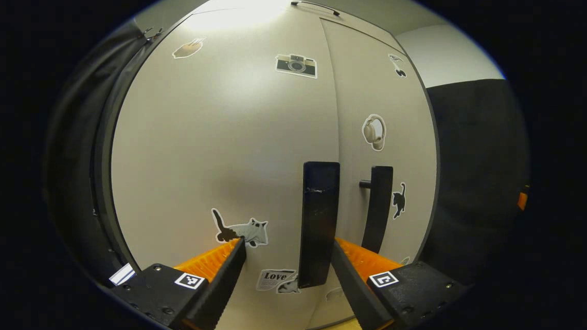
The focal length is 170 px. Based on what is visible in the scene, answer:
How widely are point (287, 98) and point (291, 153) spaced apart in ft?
0.197

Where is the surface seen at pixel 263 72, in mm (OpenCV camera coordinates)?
(-28, -105, 139)

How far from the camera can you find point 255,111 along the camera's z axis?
0.136m

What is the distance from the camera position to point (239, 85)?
13.3cm

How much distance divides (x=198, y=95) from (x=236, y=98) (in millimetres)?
39

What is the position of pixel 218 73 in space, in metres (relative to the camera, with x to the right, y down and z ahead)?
(-0.072, -0.104, 0.128)

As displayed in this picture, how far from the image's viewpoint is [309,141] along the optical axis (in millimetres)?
148

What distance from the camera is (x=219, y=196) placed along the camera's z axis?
0.415 feet

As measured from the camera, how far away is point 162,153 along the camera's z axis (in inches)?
4.51

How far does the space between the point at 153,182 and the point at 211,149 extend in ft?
0.232

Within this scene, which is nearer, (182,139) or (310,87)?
(182,139)

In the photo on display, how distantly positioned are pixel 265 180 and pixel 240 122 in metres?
0.061

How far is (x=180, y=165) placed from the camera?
11.9 centimetres

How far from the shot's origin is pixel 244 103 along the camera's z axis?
13.4 centimetres

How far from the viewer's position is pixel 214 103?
0.127m

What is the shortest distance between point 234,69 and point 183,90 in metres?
0.057

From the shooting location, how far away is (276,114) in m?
0.141

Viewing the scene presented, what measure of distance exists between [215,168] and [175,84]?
0.114 m

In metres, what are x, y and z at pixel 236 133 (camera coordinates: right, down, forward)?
(-0.048, -0.031, 0.132)

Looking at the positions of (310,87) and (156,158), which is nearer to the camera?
(156,158)
